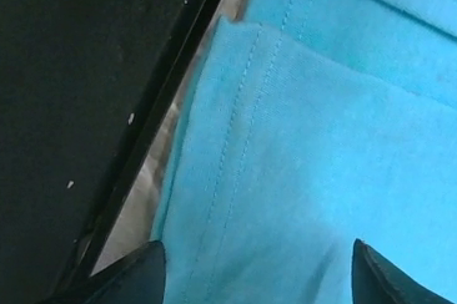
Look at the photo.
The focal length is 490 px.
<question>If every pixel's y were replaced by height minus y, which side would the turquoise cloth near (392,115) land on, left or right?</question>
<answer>right</answer>
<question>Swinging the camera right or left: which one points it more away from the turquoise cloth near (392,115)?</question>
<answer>left</answer>
